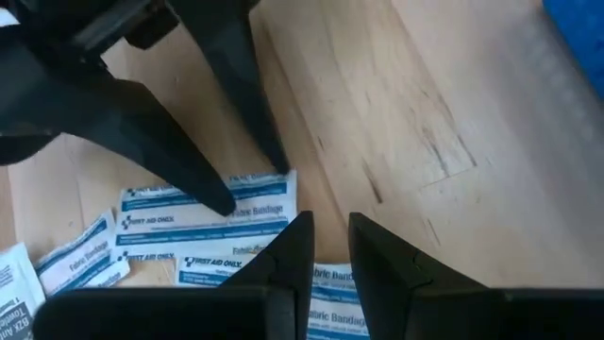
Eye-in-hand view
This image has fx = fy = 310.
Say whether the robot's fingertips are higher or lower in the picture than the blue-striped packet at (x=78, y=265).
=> Higher.
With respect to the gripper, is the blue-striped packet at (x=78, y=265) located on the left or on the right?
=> Left.
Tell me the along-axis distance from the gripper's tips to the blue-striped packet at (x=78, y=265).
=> About 0.027 m.
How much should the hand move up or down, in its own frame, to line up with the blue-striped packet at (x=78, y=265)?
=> Down: 0.041 m.
